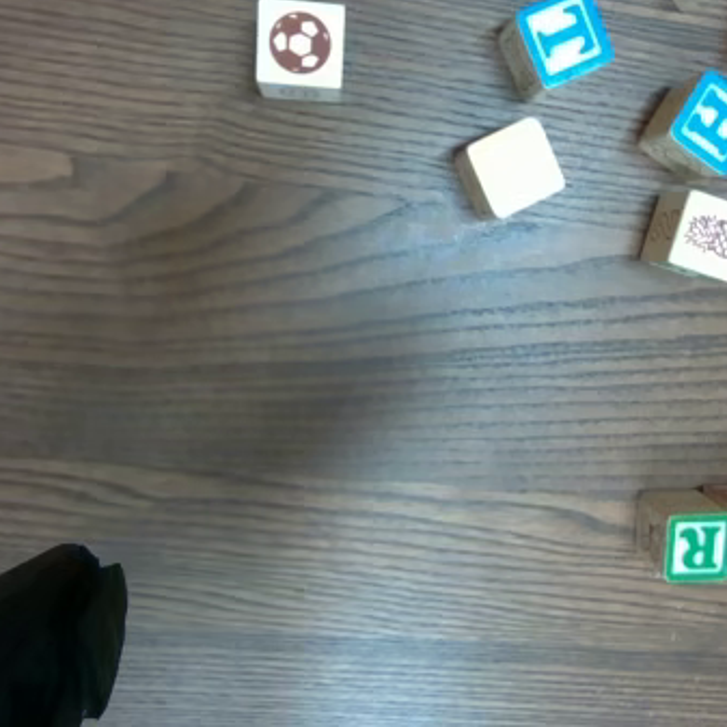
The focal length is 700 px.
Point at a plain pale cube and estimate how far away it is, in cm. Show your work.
Location: (508, 162)
Opposite edges: (494, 135), (526, 208)
Apparent span = √((526 − 494)² + (208 − 135)²) = 80 px
Physical span ≈ 3.0 cm
Distance from the camera = focal length × physical span ÷ apparent span = 700 × 3.0 ÷ 80 = 26.2 cm
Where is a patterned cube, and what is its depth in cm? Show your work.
Location: (555, 39)
Opposite edges: (537, 2), (572, 79)
Apparent span = √((572 − 537)² + (79 − 2)²) = 85 px
Physical span ≈ 3.0 cm
Distance from the camera = focal length × physical span ÷ apparent span = 700 × 3.0 ÷ 85 = 24.7 cm
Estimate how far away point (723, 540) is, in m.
0.298
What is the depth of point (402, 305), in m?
0.296
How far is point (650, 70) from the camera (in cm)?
29.8
